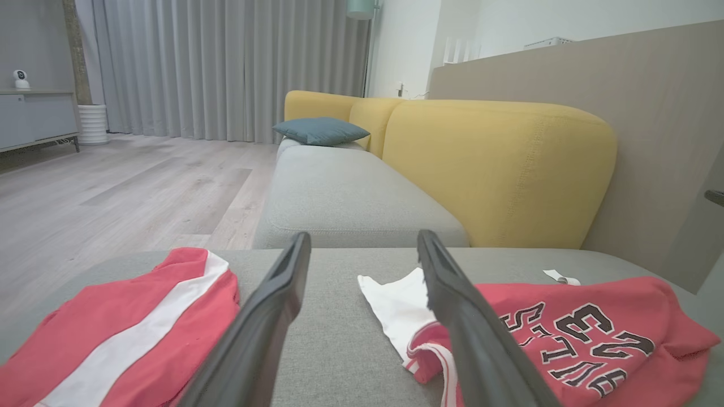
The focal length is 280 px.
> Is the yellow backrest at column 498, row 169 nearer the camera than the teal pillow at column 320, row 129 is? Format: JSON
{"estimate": true}
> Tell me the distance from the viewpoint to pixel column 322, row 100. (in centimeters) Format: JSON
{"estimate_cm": 271.2}
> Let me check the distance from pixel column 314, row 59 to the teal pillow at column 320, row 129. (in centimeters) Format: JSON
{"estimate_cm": 216.8}
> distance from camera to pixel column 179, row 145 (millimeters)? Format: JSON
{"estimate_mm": 2905}
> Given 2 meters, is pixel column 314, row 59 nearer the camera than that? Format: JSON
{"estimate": false}
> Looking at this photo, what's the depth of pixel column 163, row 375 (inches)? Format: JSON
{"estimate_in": 8.3}
